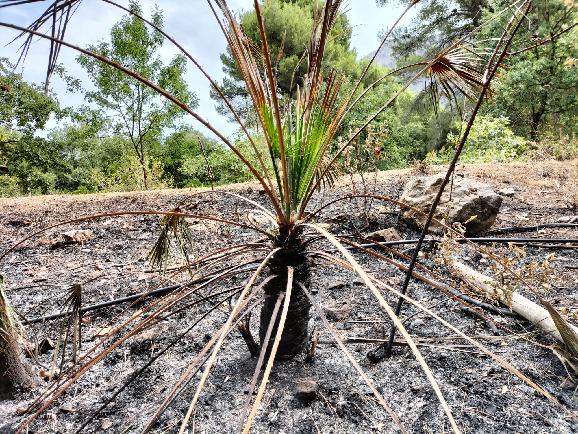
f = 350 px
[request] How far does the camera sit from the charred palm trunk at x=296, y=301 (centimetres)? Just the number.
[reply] 116
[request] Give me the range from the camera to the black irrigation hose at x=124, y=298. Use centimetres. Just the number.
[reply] 157
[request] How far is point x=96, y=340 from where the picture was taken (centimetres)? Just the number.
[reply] 144
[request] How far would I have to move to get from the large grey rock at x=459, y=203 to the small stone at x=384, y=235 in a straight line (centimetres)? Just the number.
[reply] 50
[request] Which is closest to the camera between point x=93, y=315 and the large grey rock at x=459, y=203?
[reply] point x=93, y=315
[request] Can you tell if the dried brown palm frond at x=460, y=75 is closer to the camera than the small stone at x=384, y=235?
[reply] yes
